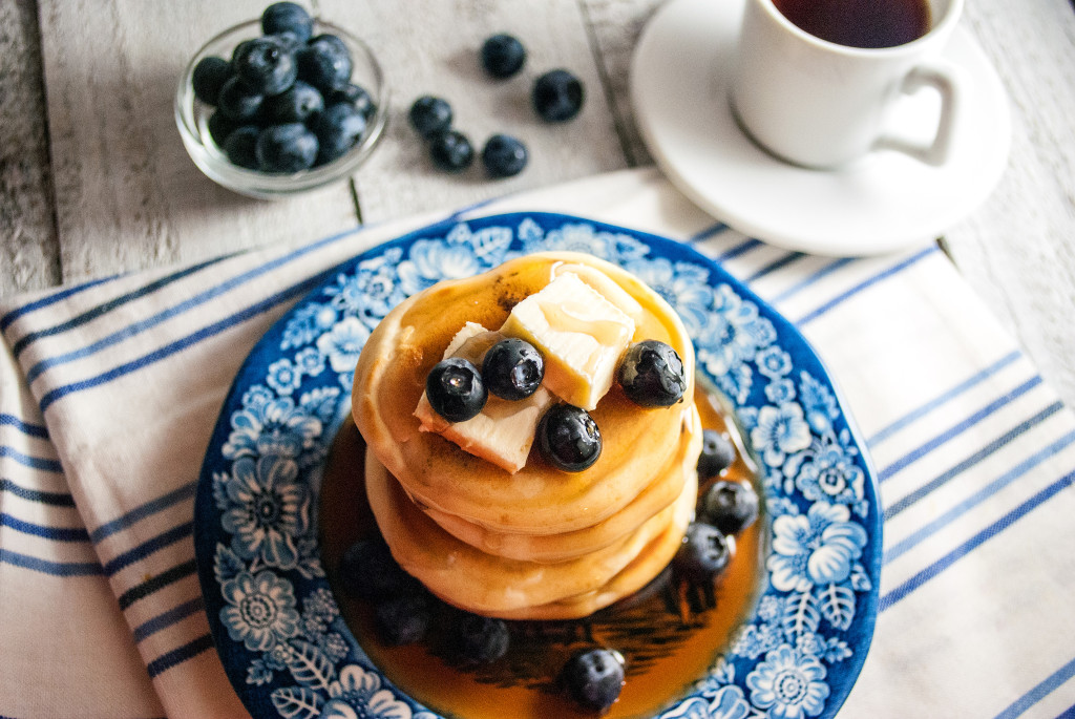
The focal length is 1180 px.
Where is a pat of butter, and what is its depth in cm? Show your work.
Location: (497, 414)
Edges: (454, 336), (517, 470)
Span in pixels = √((517 - 454)² + (470 - 336)²) = 148 px
True span ≈ 4.0 cm
Depth = focal length × true span / span in pixels = 1180 × 4.0 / 148 = 31.9 cm
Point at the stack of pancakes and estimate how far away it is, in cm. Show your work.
Location: (539, 501)
Edges: (374, 330), (652, 578)
Span in pixels = √((652 - 374)² + (578 - 330)²) = 373 px
True span ≈ 10.8 cm
Depth = focal length × true span / span in pixels = 1180 × 10.8 / 373 = 34.2 cm
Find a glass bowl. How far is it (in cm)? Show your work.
Location: (268, 182)
Edges: (180, 134), (386, 104)
Span in pixels = √((386 - 180)² + (134 - 104)²) = 208 px
True span ≈ 7.9 cm
Depth = focal length × true span / span in pixels = 1180 × 7.9 / 208 = 44.8 cm
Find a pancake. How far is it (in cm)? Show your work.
Location: (536, 479)
Edges: (356, 378), (678, 443)
Span in pixels = √((678 - 356)² + (443 - 378)²) = 328 px
True span ≈ 9.3 cm
Depth = focal length × true span / span in pixels = 1180 × 9.3 / 328 = 33.5 cm
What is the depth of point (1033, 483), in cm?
41.7
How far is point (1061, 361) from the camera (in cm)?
45.8
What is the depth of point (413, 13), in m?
0.51
